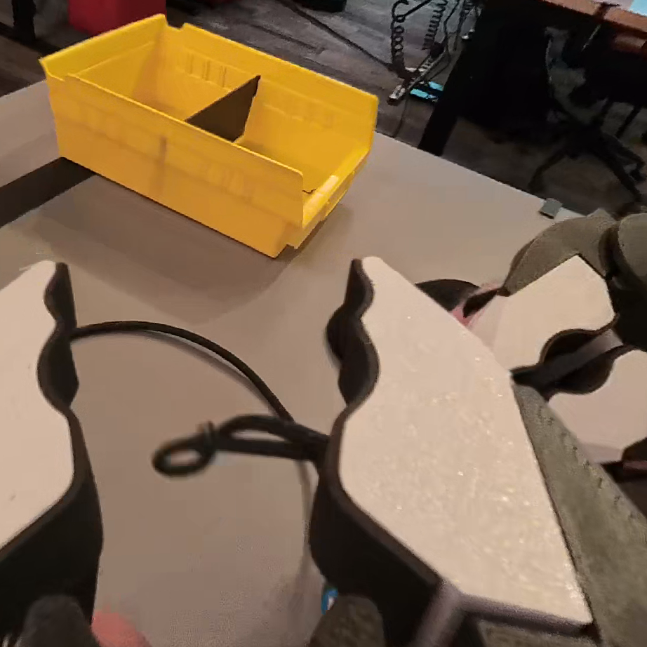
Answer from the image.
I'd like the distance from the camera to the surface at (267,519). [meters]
0.36
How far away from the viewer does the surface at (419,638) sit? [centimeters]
7
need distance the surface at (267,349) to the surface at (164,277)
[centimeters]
11
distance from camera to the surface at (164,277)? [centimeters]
48
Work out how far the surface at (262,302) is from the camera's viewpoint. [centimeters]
50
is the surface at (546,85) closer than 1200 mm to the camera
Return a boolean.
false
